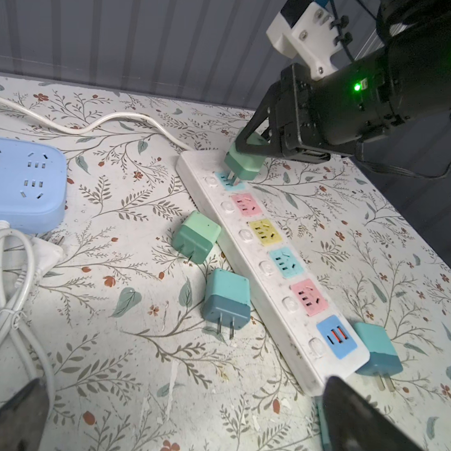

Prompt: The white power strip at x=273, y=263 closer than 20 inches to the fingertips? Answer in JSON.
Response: {"value": true}

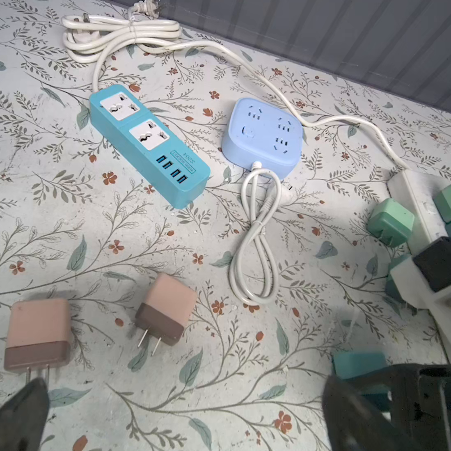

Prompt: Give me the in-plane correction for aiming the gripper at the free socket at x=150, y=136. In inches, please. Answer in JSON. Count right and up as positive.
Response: {"right_in": -1.3, "up_in": 1.7}

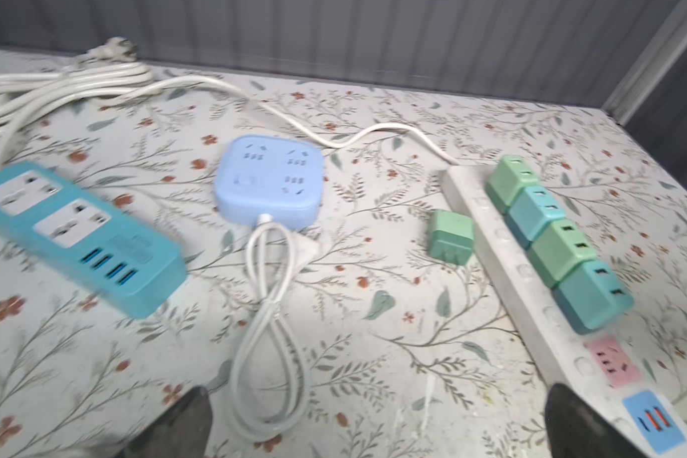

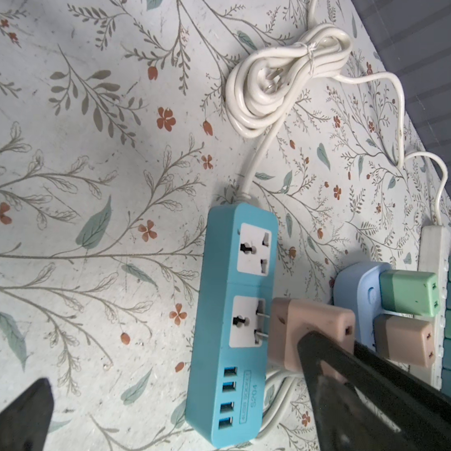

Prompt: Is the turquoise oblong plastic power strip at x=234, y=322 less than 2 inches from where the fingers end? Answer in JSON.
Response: {"value": false}

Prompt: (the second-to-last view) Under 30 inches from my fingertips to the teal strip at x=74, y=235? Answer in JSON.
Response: {"value": true}

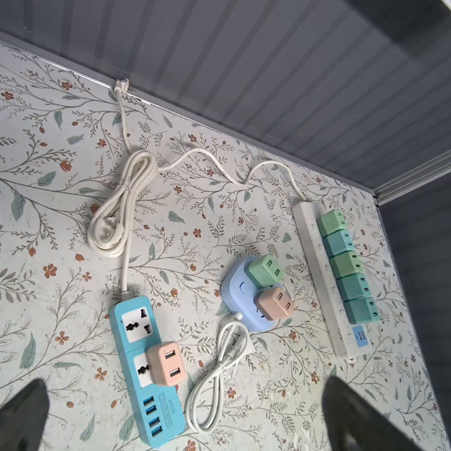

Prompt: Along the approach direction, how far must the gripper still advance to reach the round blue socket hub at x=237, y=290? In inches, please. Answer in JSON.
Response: {"value_in": 11.6}

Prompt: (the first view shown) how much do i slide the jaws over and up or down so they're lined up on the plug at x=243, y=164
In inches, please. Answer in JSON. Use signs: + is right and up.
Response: {"right_in": 2.9, "up_in": 0.4}

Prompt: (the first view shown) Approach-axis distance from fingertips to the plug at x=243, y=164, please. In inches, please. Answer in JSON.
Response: {"value_in": 10.5}

